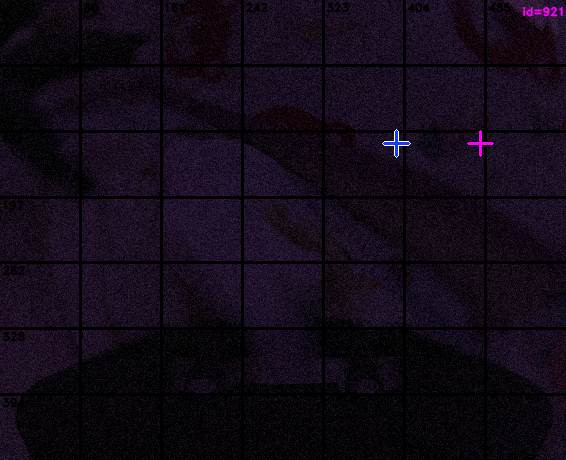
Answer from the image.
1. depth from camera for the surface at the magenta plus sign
Roughly 332 millimetres
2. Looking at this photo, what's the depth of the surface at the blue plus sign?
Roughly 397 millimetres
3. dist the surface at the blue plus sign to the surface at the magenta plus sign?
Roughly 146 millimetres
